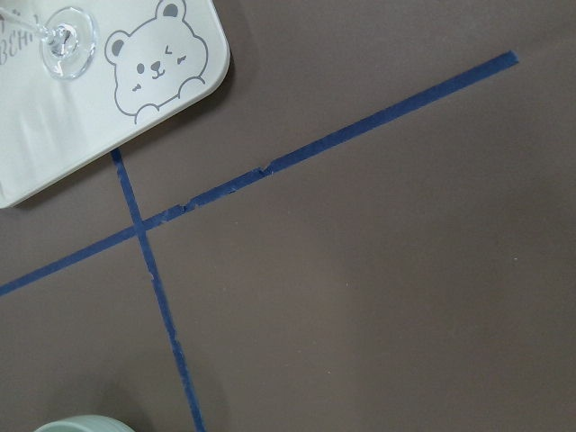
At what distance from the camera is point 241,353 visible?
342 millimetres

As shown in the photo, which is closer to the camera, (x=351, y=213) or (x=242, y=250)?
(x=351, y=213)

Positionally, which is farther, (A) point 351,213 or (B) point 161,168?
(B) point 161,168

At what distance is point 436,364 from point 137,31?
37.2cm

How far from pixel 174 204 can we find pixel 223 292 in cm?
8.8

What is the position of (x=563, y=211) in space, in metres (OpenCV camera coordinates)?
(0.176, -0.002, 0.265)

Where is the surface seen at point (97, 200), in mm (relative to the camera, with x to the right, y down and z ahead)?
(-181, -14, 394)

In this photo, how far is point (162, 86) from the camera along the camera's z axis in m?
0.366

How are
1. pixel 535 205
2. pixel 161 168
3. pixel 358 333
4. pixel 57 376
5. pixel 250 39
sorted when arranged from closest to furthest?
pixel 535 205, pixel 358 333, pixel 250 39, pixel 161 168, pixel 57 376

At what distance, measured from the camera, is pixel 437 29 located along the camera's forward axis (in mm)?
291

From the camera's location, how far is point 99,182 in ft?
1.290

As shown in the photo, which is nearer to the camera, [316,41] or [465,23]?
[465,23]

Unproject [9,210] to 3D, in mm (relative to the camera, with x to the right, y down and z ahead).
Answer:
(-293, -5, 434)

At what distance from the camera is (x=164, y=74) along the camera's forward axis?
0.365 metres

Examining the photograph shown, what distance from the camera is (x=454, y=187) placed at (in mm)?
288

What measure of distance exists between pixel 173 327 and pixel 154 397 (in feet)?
0.223

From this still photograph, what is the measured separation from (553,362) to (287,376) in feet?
0.609

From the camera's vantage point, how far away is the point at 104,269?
1.284 ft

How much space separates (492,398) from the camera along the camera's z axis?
0.279m

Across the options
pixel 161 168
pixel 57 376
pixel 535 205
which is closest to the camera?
pixel 535 205

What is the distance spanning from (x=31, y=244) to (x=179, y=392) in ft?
0.714

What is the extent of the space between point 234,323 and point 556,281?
9.28 inches

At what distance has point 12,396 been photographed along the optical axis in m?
0.434
